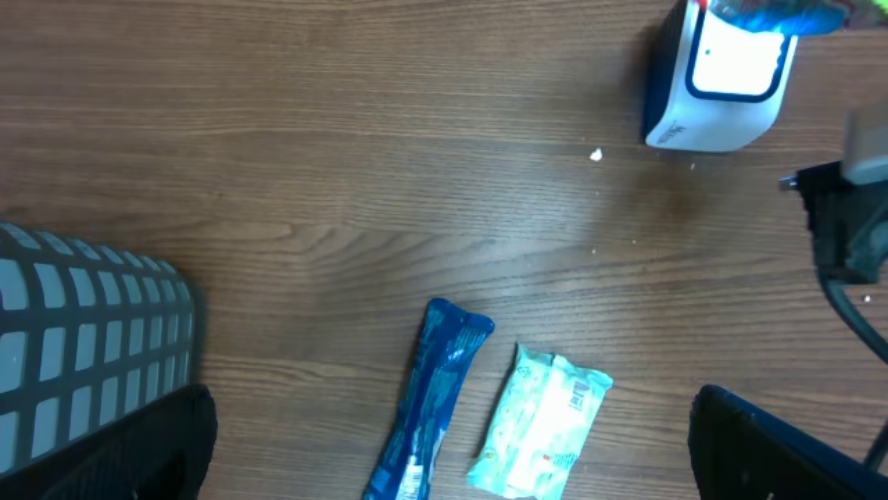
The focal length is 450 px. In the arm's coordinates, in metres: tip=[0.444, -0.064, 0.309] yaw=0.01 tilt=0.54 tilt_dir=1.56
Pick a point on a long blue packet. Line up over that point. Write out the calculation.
Long blue packet: pixel (458, 331)
Spot straight below the gripper: (440, 320)
Gap right in the image ≈ 0.016 m
Gap up in the image ≈ -0.008 m
Image right, in the arm's axes = (cos(yaw), sin(yaw)) = (cos(0.01), sin(0.01)) = (1.000, 0.010)
Image up, in the arm's axes = (-sin(yaw), cos(yaw)) = (-0.010, 1.000)
Move = gap right · image right + gap up · image up = 0.016 · (1.000, 0.010) + (-0.008) · (-0.010, 1.000) = (0.016, -0.008) m
Target = tip + move = (0.444, -0.064) + (0.016, -0.008) = (0.460, -0.072) m
Distance to move = √(0.016² + (-0.008)²) = 0.018 m
Lined up already (within 0.02 m)? 0.018 < 0.02, so yes
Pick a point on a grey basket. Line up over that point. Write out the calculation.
Grey basket: pixel (100, 306)
Spot straight below the gripper: (440, 320)
Gap right in the image ≈ -0.193 m
Gap up in the image ≈ 0.014 m
Image right, in the arm's axes = (cos(yaw), sin(yaw)) = (cos(0.01), sin(0.01)) = (1.000, 0.010)
Image up, in the arm's axes = (-sin(yaw), cos(yaw)) = (-0.010, 1.000)
Move = gap right · image right + gap up · image up = -0.193 · (1.000, 0.010) + 0.014 · (-0.010, 1.000) = (-0.193, 0.012) m
Target = tip + move = (0.444, -0.064) + (-0.193, 0.012) = (0.251, -0.052) m
Distance to move = √((-0.193)² + 0.012²) = 0.193 m
Lined up already (within 0.02 m)? 0.193 ≥ 0.02, so no
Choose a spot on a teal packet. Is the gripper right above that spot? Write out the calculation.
Teal packet: pixel (552, 395)
Spot straight below the gripper: (440, 320)
Gap right in the image ≈ 0.094 m
Gap up in the image ≈ -0.060 m
Image right, in the arm's axes = (cos(yaw), sin(yaw)) = (cos(0.01), sin(0.01)) = (1.000, 0.010)
Image up, in the arm's axes = (-sin(yaw), cos(yaw)) = (-0.010, 1.000)
Move = gap right · image right + gap up · image up = 0.094 · (1.000, 0.010) + (-0.060) · (-0.010, 1.000) = (0.095, -0.059) m
Target = tip + move = (0.444, -0.064) + (0.095, -0.059) = (0.539, -0.123) m
Distance to move = √(0.095² + (-0.059)²) = 0.112 m
Lined up (within 0.02 m)? 0.112 ≥ 0.02, so no
